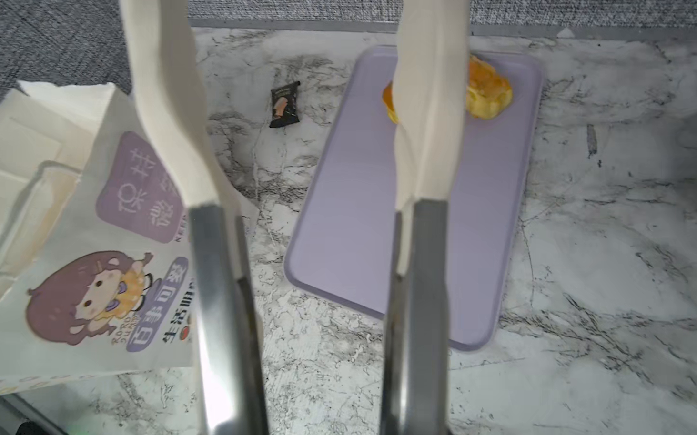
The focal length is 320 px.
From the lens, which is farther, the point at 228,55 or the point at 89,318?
the point at 228,55

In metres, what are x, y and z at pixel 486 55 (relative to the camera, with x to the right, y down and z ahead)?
(0.200, -0.224, 0.479)

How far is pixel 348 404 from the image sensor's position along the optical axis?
1.246ft

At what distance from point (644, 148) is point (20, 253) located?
2.180 ft

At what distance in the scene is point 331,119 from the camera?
0.513 metres

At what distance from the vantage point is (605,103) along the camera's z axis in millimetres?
423

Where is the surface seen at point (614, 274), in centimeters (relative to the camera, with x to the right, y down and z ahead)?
(28.5, 5.7, 36.7)

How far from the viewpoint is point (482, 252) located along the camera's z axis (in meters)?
0.397

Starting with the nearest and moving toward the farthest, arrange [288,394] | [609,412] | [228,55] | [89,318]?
[89,318], [609,412], [288,394], [228,55]

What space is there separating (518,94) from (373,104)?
0.199 metres

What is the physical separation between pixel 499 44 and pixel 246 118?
0.419 metres

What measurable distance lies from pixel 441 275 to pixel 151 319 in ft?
1.102

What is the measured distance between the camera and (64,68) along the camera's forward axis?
1.913ft

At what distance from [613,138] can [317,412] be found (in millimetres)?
473

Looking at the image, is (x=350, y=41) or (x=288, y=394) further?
(x=350, y=41)

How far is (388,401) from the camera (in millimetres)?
66

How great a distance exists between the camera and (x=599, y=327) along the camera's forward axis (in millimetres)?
355

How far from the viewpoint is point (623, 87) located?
0.425 metres

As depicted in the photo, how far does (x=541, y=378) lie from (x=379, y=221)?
0.771 feet

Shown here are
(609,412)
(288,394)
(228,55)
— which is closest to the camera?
(609,412)

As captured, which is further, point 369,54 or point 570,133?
point 369,54

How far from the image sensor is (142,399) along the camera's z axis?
43.4 centimetres

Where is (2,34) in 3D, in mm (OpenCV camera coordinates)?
(-587, -291, 491)
